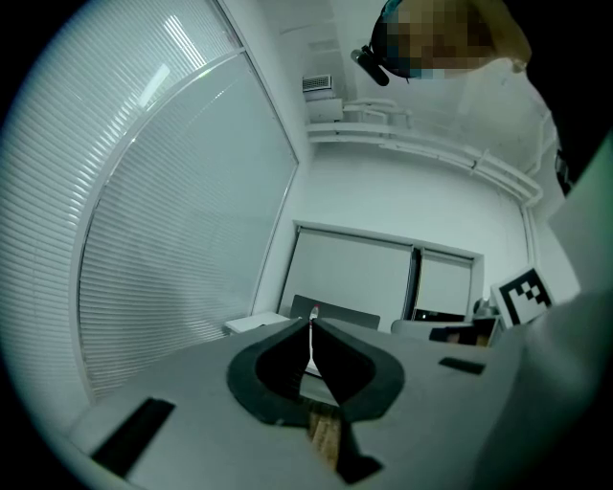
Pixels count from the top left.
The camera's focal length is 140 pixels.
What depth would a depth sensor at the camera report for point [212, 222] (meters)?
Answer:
Approx. 0.70 m
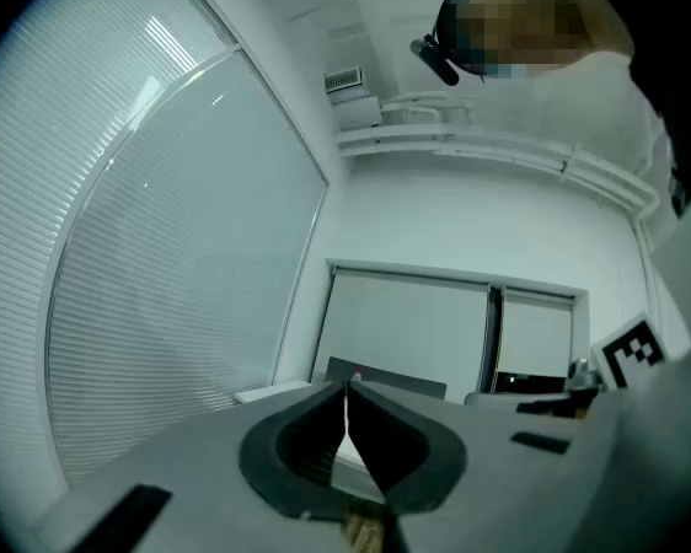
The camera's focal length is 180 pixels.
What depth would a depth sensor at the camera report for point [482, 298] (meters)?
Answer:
Approx. 1.17 m
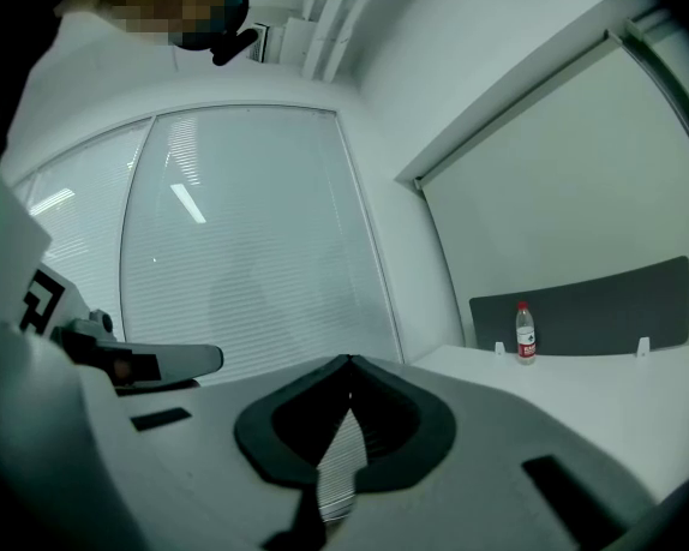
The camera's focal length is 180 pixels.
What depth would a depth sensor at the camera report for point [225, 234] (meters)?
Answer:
Approx. 0.65 m
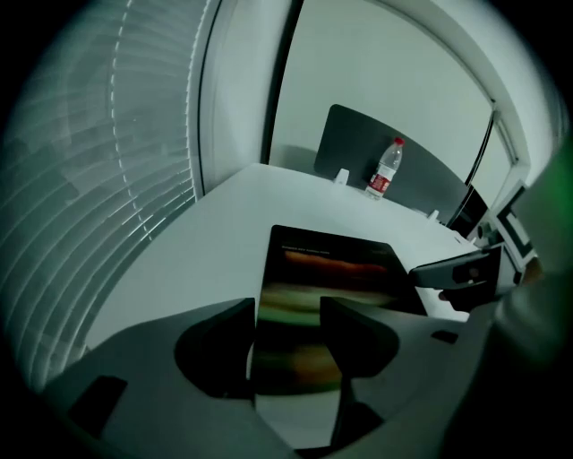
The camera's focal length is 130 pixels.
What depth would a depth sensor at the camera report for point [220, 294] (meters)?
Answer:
Approx. 0.12 m
